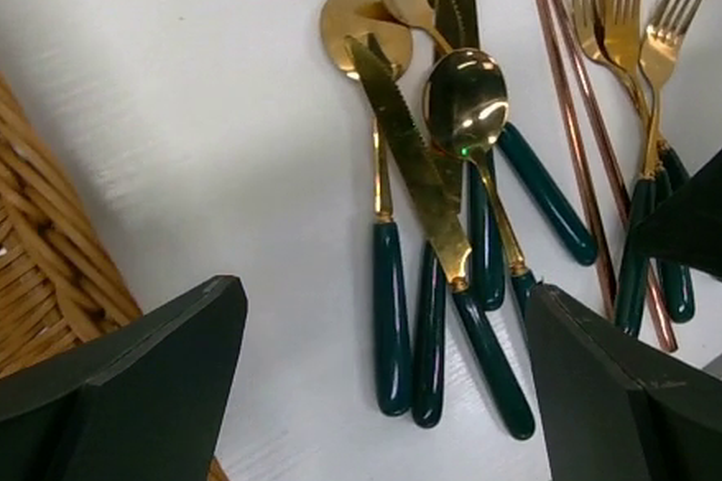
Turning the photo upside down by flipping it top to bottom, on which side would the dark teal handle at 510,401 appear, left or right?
right
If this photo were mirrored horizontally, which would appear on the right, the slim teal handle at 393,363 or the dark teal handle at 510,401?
the slim teal handle
